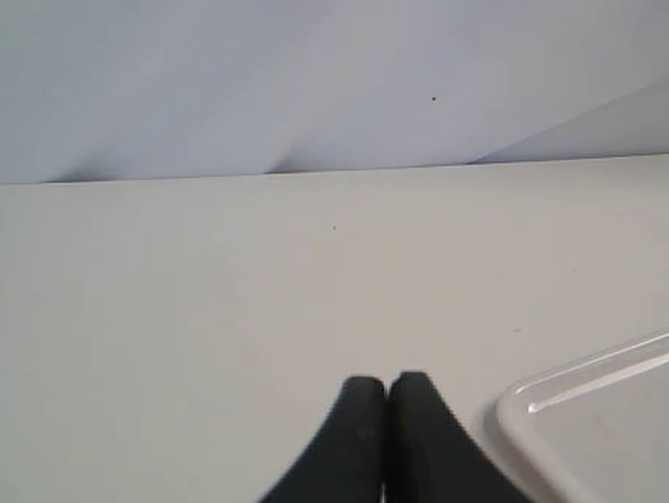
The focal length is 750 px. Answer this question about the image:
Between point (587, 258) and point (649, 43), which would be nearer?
point (587, 258)

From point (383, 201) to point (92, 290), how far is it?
0.816 feet

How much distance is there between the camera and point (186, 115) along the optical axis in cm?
69.8

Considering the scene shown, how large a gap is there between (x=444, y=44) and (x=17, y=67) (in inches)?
14.62

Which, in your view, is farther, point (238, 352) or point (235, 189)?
point (235, 189)

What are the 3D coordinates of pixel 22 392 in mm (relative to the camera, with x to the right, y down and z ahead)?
(-185, 84, 461)

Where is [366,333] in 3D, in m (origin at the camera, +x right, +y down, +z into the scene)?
(0.021, 0.052, 0.479)

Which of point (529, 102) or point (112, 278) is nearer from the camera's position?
point (112, 278)

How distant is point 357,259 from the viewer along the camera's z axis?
568mm

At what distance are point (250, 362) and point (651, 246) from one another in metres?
0.309

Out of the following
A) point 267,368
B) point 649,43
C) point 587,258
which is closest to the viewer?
point 267,368

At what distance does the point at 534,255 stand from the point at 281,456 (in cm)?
25.9

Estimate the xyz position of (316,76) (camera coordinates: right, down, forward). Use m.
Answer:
(-0.016, -0.155, 0.671)

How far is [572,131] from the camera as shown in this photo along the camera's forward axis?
699 millimetres

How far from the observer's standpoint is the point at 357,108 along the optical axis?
27.13 inches

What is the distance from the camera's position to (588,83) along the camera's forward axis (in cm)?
67.0

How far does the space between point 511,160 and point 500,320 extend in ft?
0.930

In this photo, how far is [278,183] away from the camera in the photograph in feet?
2.336

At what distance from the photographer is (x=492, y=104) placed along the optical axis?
68.4 cm

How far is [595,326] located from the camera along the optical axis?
0.463m

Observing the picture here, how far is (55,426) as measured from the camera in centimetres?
43.0

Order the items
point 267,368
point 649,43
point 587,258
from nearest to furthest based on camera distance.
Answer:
point 267,368 → point 587,258 → point 649,43

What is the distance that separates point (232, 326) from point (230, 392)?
69mm
